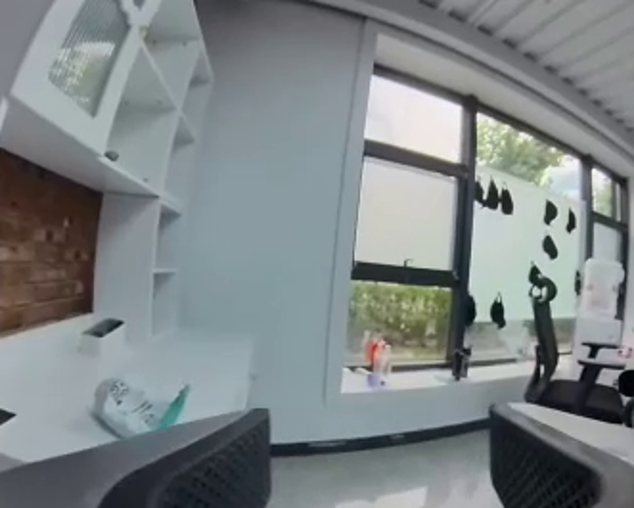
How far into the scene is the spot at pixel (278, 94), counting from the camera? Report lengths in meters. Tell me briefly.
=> Maybe 1.53 metres.
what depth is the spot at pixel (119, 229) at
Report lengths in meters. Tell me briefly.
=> Approximately 0.99 metres.
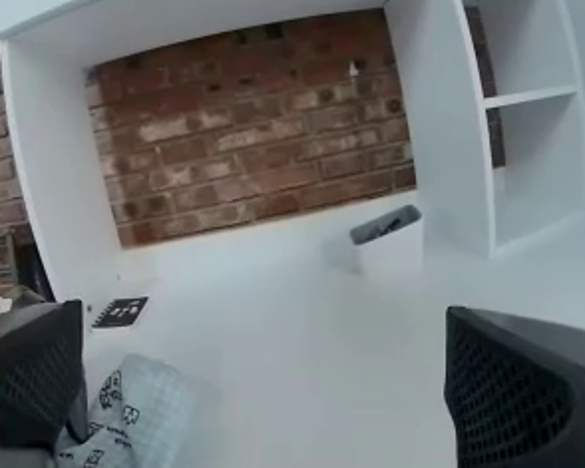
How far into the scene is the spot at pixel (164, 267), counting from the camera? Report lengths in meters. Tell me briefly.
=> Maybe 0.63 metres.
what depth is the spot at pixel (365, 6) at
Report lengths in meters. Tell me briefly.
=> Approximately 0.54 metres.
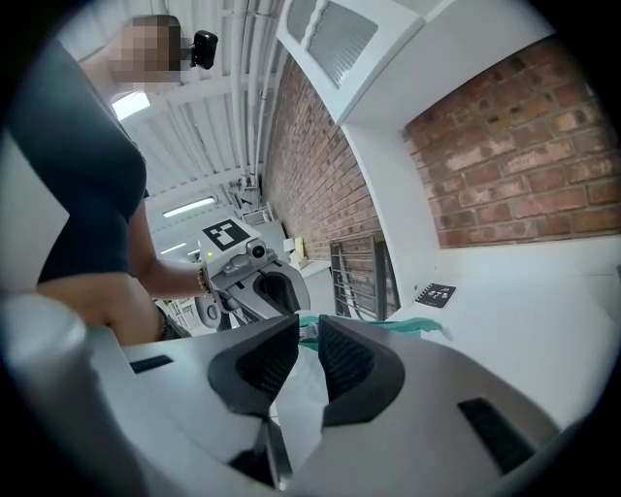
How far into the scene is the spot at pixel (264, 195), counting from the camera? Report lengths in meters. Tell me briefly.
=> Maybe 3.59 metres.
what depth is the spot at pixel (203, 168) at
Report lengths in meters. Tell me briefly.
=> Approximately 2.39 metres.
